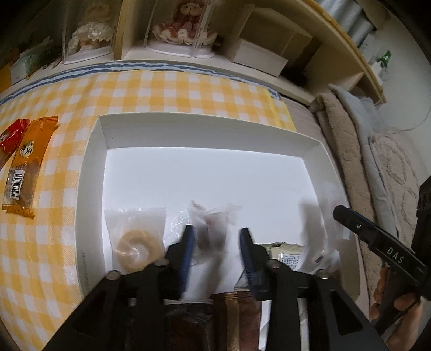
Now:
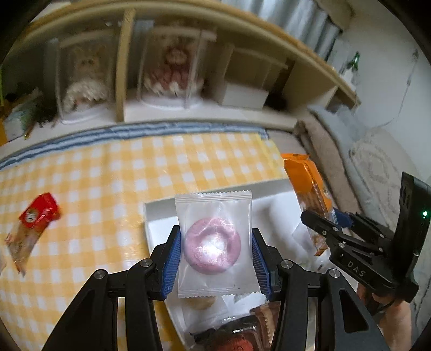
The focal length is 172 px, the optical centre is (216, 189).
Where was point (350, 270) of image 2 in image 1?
on the gripper
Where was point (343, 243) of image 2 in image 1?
moved
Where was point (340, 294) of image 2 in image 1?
on the gripper
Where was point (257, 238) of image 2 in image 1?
on the gripper
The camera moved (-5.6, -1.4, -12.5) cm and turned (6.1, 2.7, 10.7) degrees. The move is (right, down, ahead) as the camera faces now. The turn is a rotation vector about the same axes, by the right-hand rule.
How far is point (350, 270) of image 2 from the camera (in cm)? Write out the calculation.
Same point in image 1: it moves with the camera, so can't triangulate
Depth by eye ≈ 10.2 cm
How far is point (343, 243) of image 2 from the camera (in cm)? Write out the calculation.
Same point in image 1: it moved, so can't triangulate
Depth by eye ≈ 12.6 cm
